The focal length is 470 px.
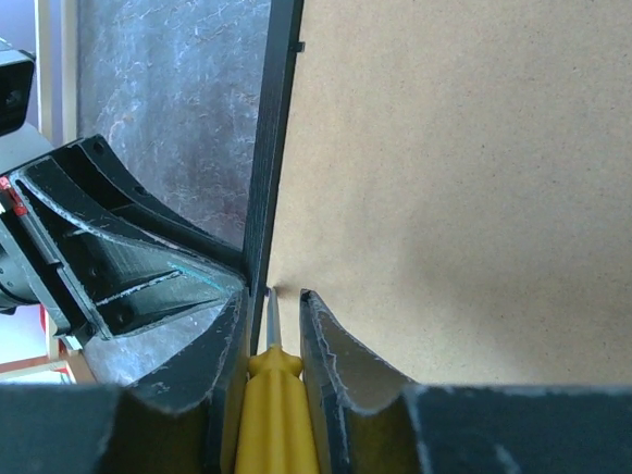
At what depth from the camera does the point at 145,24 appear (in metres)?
0.380

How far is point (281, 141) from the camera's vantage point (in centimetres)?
21.6

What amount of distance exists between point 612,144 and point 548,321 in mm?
48

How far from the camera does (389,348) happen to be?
0.176 m

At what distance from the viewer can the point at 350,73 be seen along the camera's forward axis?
7.17 inches

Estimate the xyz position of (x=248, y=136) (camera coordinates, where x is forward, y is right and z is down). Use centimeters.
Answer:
(27.3, -4.0, -5.9)

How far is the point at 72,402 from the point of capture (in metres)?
0.032

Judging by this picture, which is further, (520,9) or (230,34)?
(230,34)

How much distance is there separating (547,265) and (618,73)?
0.163ft

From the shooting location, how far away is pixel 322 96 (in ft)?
0.641

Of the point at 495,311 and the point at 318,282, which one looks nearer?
the point at 495,311

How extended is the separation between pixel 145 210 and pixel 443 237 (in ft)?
0.532

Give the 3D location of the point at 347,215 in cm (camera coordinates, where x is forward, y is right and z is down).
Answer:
(18.9, 1.2, -0.8)

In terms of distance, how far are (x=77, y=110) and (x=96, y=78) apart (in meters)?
0.084

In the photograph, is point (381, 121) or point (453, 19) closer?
point (453, 19)

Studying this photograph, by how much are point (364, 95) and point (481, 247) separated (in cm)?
7.2

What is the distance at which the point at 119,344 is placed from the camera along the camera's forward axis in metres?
0.505

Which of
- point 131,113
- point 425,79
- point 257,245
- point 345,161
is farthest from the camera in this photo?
point 131,113

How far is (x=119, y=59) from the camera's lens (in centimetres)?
43.6

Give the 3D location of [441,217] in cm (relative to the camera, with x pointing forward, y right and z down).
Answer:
(15.6, 4.0, -0.6)

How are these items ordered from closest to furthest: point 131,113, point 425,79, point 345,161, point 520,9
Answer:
point 520,9
point 425,79
point 345,161
point 131,113

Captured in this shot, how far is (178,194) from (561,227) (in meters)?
0.284

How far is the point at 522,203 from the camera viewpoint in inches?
5.34
